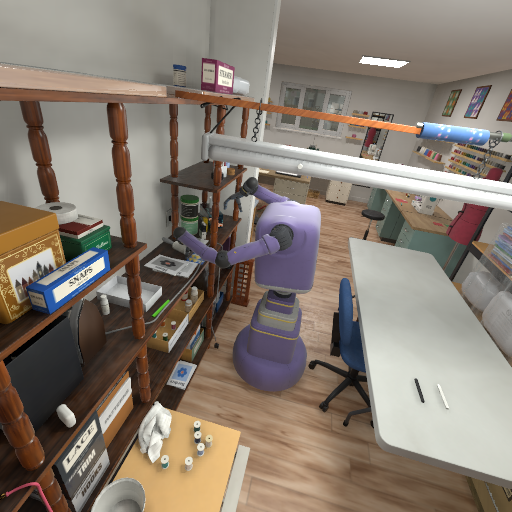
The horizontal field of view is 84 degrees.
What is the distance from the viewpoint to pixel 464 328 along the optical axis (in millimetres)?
1719

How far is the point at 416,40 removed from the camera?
8.507 ft

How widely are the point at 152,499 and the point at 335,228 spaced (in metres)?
4.488

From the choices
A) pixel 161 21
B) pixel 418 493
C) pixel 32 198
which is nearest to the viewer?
pixel 32 198

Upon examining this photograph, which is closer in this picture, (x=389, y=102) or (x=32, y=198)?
(x=32, y=198)

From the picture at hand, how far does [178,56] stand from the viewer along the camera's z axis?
1622 mm

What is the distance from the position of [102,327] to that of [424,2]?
8.265ft

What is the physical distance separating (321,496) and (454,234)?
2483 millimetres

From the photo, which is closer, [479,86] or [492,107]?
[492,107]

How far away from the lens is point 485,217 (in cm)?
229.9

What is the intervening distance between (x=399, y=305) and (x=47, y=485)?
186.9cm

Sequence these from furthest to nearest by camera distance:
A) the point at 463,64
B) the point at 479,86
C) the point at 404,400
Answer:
the point at 479,86, the point at 463,64, the point at 404,400

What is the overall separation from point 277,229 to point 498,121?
3448mm

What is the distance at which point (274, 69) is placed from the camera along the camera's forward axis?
576.5cm

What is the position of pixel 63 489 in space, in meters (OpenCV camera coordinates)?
(-0.583, 0.707, 0.855)

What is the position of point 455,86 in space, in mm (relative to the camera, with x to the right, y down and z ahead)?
(3192, -2712, 4519)

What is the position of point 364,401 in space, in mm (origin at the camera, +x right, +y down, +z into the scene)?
(786, 1054, 2046)

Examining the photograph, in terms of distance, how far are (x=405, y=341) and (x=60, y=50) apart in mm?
1963

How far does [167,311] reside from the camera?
1.259 metres

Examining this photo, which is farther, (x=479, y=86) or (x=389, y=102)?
(x=389, y=102)

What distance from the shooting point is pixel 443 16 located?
1.920 metres

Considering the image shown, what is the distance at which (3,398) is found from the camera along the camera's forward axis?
1.879 ft

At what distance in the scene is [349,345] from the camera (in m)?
1.853
